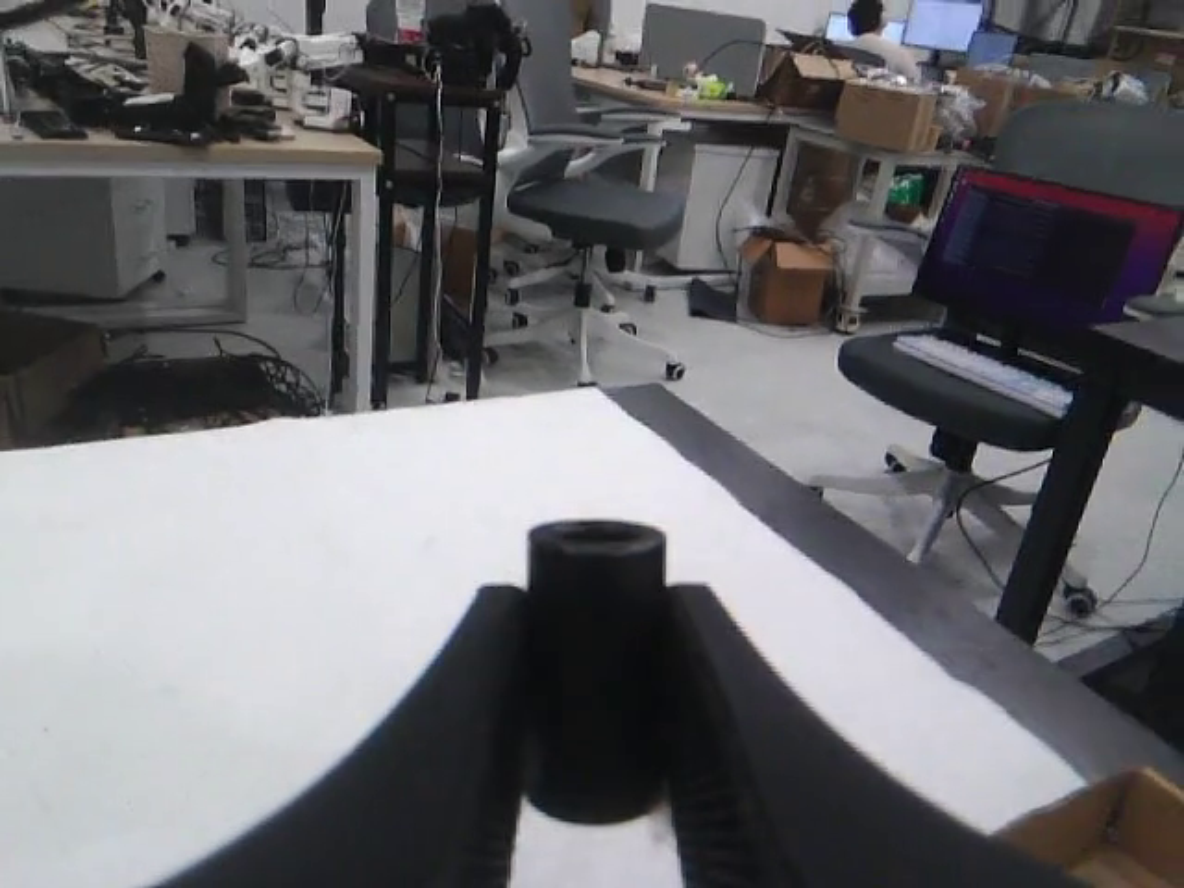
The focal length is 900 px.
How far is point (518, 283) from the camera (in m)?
3.28
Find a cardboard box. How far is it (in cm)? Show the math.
Position in the image: (877, 115)
Edge pixels: (839, 111), (932, 123)
Size in pixels = sqrt((932 - 839)^2 + (123 - 111)^2) = 94 px
Physical size: about 32.9 cm
Distance = focal length * physical size / size in pixels = 900 * 32.9 / 94 = 315.0 cm
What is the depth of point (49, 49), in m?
2.31
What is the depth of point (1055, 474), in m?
1.31
